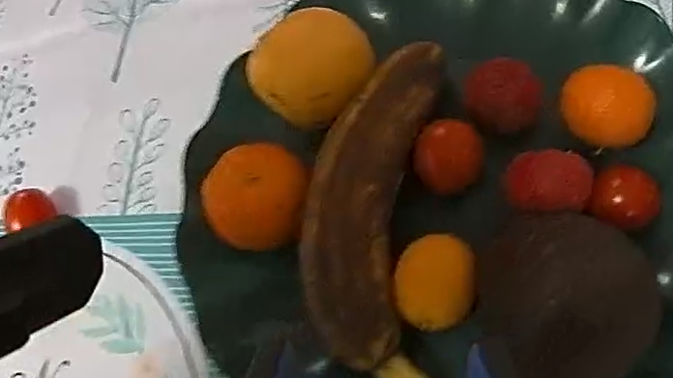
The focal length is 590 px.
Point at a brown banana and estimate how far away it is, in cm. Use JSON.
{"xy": [365, 157], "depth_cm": 22.7}
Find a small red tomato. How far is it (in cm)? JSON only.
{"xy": [628, 200], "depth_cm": 21.1}
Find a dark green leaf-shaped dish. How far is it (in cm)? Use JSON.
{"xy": [482, 4], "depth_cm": 27.3}
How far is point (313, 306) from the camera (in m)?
0.213
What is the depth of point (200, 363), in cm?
24.9
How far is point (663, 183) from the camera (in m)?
0.220
